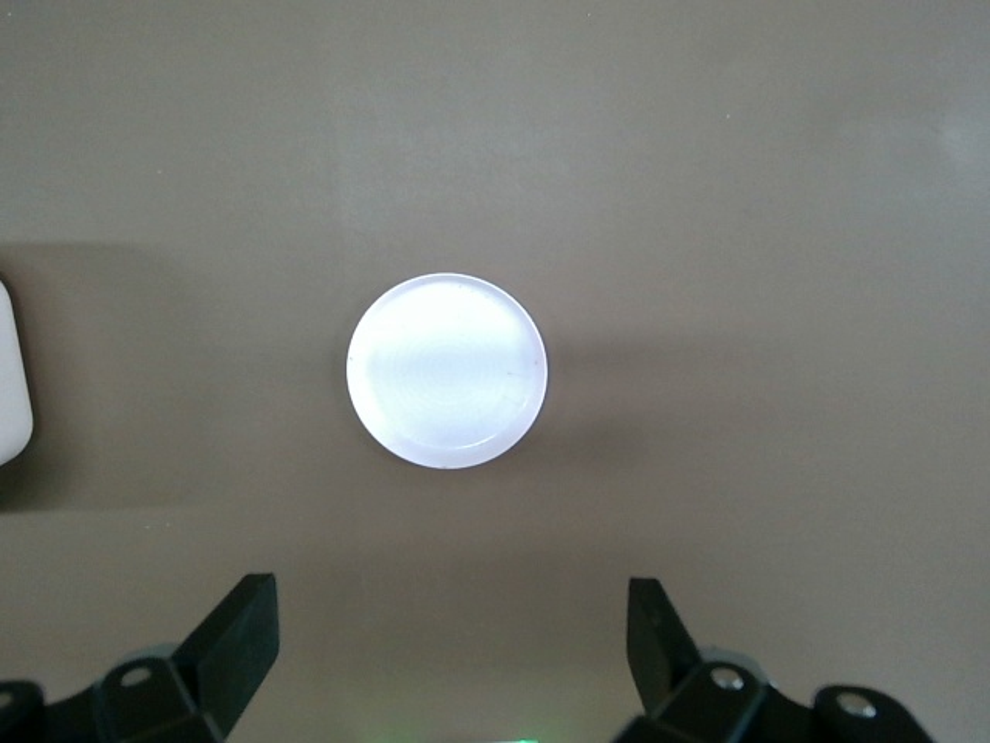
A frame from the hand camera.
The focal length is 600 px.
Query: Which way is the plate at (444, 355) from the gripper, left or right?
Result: left
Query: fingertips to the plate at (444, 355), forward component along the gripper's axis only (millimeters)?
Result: ~410 millimeters
